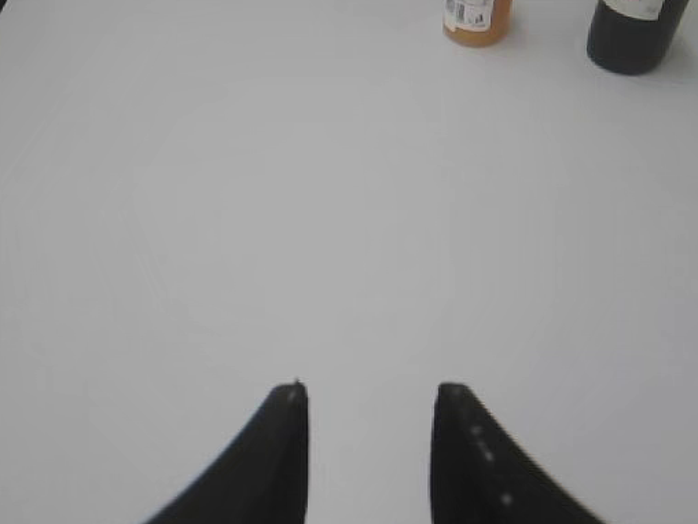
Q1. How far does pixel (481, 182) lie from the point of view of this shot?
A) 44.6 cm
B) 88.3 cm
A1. A

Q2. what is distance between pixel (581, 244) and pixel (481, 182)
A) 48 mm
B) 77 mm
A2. B

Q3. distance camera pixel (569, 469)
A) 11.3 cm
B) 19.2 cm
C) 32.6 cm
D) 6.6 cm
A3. C

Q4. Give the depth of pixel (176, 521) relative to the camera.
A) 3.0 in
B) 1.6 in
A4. A

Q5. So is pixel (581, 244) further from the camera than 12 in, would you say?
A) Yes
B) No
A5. A

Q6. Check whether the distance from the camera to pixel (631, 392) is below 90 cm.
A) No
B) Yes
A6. B

